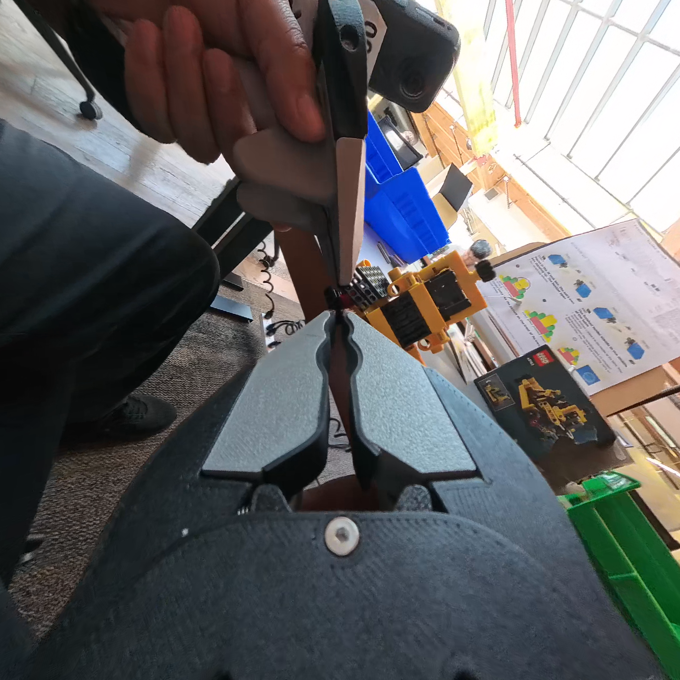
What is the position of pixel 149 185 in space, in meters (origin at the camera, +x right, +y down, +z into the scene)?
(-0.835, -0.677, 1.253)

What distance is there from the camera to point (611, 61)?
4.46 meters

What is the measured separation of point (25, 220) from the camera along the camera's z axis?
0.702 ft

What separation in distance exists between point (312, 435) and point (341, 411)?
9.9 centimetres

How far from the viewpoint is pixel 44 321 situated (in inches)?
9.28

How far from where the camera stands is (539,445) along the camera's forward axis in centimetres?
41.6

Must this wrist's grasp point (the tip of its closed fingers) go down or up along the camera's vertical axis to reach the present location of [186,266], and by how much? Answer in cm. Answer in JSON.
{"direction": "up", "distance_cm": 7.5}

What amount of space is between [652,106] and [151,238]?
23.969 feet

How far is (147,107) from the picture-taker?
0.14 metres

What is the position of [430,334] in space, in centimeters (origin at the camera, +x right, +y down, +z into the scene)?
(4.6, -0.3, 14.3)

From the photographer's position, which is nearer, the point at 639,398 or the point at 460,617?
the point at 460,617

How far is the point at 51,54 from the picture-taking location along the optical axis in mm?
1197

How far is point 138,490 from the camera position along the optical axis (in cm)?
6.0

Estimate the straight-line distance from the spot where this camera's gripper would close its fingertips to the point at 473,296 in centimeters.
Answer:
7.6

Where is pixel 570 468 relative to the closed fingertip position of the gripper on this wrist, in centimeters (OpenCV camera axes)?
(32.0, 19.1, 24.3)

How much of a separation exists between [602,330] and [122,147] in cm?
180.1

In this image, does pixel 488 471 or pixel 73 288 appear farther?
pixel 73 288

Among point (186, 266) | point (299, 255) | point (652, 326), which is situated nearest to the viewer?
point (299, 255)

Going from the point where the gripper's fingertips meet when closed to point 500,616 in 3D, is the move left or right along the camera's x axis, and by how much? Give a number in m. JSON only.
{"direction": "right", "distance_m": 0.024}

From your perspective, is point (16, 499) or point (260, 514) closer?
point (260, 514)

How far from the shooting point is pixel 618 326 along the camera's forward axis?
0.51 metres

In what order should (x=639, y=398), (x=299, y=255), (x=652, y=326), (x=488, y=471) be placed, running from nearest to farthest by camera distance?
(x=488, y=471), (x=299, y=255), (x=639, y=398), (x=652, y=326)

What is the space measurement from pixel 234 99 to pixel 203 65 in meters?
0.02

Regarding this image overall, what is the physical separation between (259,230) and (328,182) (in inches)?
33.92

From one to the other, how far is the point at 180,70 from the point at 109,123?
5.549 feet

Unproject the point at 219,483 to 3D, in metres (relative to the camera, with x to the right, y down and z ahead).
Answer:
(-0.026, 0.031, 0.062)

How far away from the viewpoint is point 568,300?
539 mm
